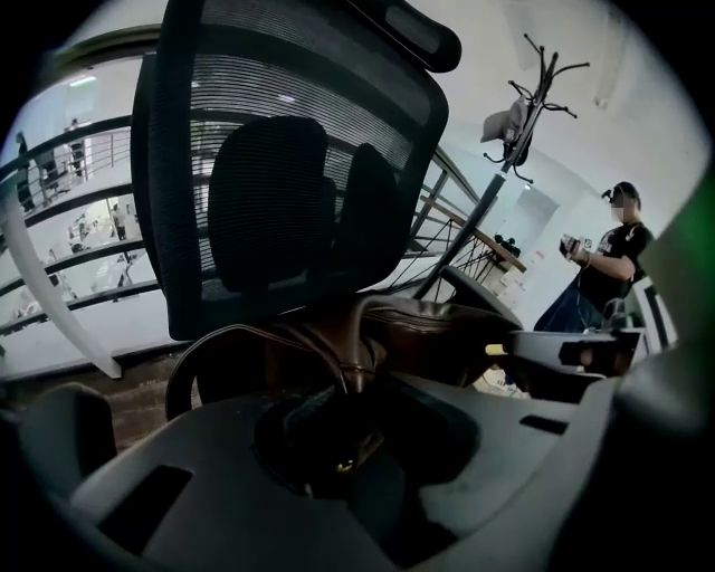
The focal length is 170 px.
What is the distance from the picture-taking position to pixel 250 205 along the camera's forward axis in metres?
0.153

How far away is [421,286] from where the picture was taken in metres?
0.808

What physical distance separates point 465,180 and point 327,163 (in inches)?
55.70

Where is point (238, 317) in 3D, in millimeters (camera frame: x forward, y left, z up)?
(203, 166, -44)

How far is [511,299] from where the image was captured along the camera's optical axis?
2015mm

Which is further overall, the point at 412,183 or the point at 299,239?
the point at 412,183

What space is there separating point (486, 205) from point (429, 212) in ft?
2.076

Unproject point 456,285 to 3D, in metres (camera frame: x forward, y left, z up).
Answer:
(0.343, -0.216, 0.001)

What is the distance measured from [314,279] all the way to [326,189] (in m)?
0.141

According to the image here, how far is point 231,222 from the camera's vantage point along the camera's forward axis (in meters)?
0.147

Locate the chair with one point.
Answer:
(184, 225)

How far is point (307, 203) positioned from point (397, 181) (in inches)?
7.42

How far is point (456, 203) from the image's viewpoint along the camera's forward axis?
129.7 cm

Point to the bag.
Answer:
[441, 334]

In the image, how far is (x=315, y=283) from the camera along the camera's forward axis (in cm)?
28.0

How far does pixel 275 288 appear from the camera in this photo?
0.227 m

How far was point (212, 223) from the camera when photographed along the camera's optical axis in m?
0.133

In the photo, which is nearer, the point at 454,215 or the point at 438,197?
the point at 454,215

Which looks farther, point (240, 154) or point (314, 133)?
point (314, 133)
